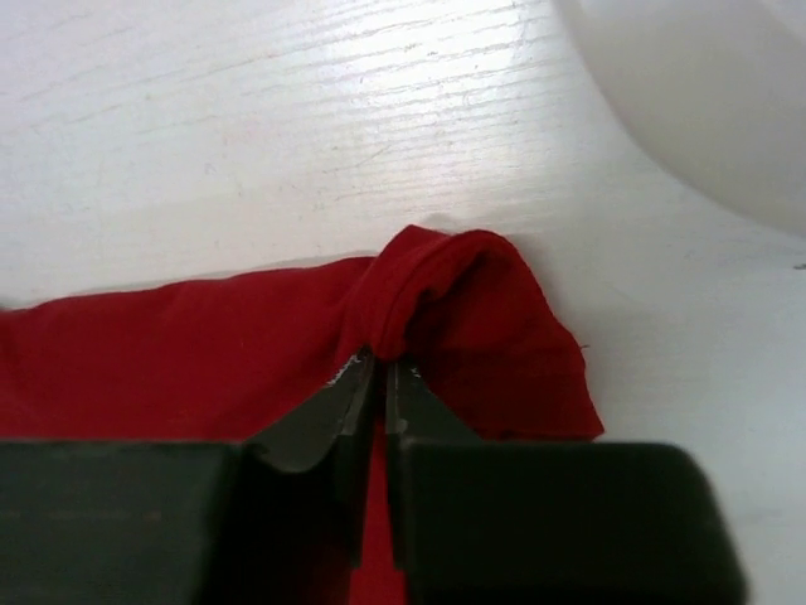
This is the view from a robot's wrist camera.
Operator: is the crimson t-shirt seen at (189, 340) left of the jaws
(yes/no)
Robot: yes
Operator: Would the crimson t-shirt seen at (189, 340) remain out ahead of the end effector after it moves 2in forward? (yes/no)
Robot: no
